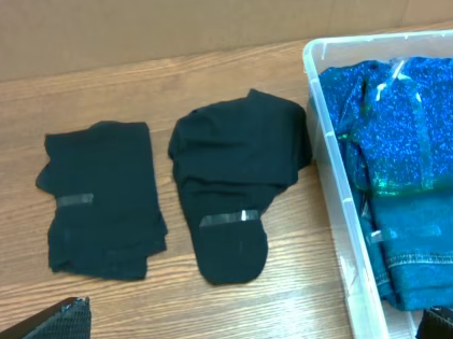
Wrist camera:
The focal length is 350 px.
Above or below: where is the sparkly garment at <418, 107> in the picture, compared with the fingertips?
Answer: above
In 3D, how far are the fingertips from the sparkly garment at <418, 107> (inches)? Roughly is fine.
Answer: ~14 inches
